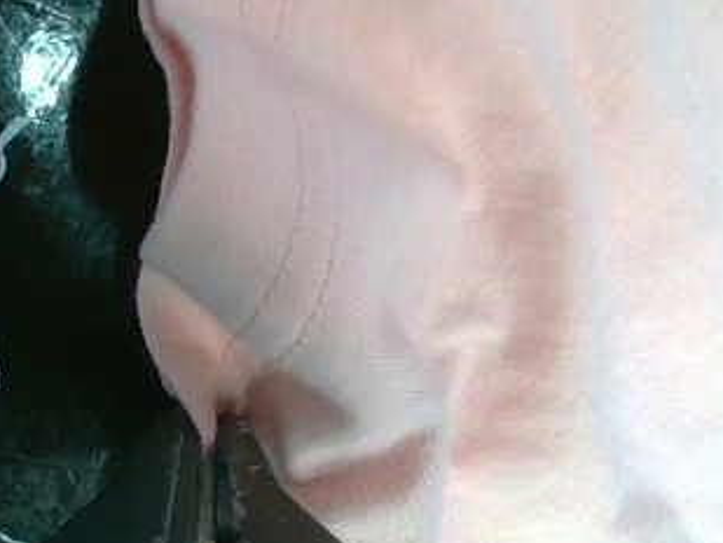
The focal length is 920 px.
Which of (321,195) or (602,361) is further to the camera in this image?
(602,361)

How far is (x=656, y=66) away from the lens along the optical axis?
16.8 cm

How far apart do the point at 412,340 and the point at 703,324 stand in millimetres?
70

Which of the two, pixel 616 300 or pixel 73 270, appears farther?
pixel 616 300

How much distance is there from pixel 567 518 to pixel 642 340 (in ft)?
0.132

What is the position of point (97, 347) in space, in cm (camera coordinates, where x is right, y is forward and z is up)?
(-4.1, 13.6, -1.2)

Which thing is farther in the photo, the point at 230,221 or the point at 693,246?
the point at 693,246

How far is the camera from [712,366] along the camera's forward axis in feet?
0.667

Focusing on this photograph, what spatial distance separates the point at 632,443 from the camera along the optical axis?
0.655ft

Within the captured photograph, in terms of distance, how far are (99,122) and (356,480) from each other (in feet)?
0.260

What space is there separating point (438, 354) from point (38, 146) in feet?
0.261

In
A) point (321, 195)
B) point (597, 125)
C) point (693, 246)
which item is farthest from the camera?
point (693, 246)

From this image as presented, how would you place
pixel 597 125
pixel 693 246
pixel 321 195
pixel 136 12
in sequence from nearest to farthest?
1. pixel 136 12
2. pixel 321 195
3. pixel 597 125
4. pixel 693 246

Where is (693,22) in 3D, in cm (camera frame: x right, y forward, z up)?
(5.6, 16.8, 4.2)

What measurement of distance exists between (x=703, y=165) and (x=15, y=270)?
0.126 m

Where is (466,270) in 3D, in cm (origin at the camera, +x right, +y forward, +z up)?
(1.8, 16.3, 0.0)

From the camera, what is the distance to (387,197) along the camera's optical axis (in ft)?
0.494

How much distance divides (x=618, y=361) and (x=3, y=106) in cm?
12.7

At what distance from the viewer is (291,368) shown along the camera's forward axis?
150 mm

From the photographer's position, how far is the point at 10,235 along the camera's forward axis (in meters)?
0.124

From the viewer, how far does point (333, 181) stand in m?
0.144

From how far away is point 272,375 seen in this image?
0.149 m

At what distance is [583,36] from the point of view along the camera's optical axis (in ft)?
0.521
